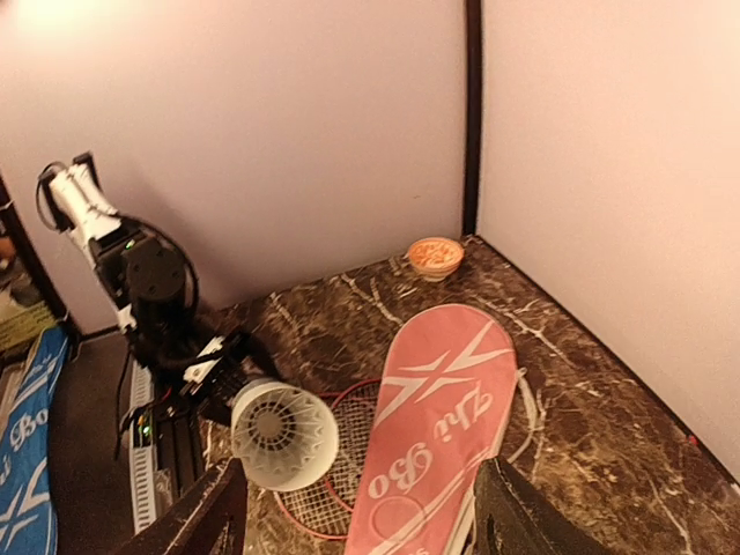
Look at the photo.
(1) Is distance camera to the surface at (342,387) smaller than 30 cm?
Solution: no
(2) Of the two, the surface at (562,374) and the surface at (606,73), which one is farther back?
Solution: the surface at (562,374)
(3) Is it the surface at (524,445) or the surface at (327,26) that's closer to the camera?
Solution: the surface at (524,445)
